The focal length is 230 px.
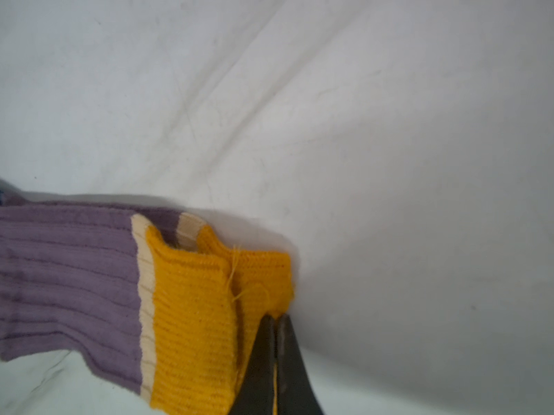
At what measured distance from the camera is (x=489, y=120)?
6.4 cm

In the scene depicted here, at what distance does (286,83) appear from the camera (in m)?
0.076

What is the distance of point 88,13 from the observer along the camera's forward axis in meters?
0.091

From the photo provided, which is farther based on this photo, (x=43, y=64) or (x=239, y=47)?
(x=43, y=64)

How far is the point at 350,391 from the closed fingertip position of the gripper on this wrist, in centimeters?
3.9

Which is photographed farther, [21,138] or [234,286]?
[21,138]

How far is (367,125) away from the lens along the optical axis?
0.238 feet

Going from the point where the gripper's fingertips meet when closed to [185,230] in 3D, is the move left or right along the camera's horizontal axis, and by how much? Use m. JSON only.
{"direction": "left", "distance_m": 0.037}

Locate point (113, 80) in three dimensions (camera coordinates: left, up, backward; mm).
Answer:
(69, 50, -95)

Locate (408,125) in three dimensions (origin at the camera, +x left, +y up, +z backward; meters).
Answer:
(-0.040, 0.023, -0.070)

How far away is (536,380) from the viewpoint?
0.077 meters

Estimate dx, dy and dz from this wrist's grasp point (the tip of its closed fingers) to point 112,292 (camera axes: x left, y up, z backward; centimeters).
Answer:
(7.7, 0.8, -1.6)

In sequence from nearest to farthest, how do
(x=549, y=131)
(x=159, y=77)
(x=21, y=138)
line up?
(x=549, y=131)
(x=159, y=77)
(x=21, y=138)

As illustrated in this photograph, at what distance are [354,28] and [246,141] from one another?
4.7 cm

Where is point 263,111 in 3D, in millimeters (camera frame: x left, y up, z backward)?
(5, 32, -80)

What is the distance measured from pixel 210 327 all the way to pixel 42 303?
10.6cm

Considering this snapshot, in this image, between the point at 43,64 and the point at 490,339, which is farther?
the point at 43,64

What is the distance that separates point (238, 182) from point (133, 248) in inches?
2.25

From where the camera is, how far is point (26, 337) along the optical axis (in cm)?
13.1

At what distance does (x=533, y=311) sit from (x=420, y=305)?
0.030 meters

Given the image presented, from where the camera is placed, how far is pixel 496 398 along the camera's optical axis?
0.082 m

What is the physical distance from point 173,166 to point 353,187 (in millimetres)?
71

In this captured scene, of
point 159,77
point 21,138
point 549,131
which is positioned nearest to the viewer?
point 549,131

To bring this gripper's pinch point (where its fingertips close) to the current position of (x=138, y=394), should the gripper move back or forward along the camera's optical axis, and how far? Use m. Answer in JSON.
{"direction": "forward", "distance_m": 0.021}

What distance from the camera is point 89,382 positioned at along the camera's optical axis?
0.149 meters

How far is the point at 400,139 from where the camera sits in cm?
7.1
